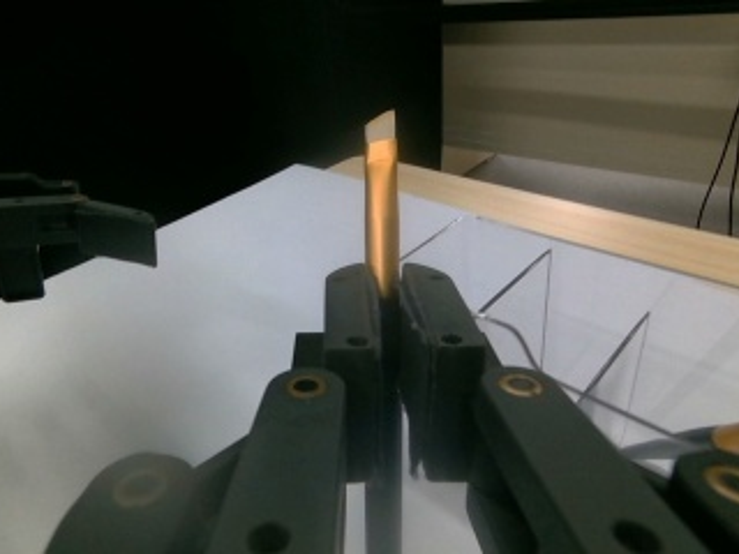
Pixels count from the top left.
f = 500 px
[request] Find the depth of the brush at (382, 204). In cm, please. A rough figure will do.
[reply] 9 centimetres or so.
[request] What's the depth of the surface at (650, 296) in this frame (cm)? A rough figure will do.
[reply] About 19 centimetres.
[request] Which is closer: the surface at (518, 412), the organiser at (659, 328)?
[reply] The surface at (518, 412), it seems.
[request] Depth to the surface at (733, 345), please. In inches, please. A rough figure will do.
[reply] It's 7 inches away.
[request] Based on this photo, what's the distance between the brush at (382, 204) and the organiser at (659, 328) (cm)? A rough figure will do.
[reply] It comes to 15 centimetres.
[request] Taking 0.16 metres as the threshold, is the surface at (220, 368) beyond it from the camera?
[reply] yes
